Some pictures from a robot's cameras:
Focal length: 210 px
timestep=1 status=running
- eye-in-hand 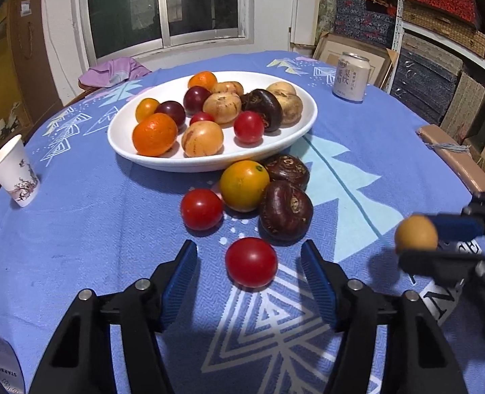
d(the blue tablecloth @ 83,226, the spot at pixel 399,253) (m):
0.246
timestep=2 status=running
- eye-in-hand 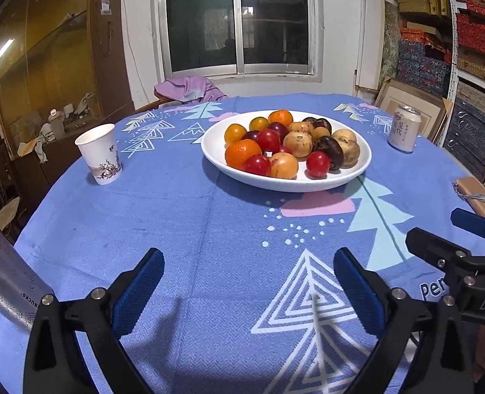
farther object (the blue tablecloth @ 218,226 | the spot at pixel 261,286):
blue tablecloth @ 218,226
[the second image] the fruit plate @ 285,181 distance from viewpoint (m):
0.201
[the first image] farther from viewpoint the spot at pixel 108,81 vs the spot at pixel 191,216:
spot at pixel 108,81
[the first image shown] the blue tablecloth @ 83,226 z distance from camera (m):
0.152
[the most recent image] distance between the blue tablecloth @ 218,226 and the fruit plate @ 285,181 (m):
0.082
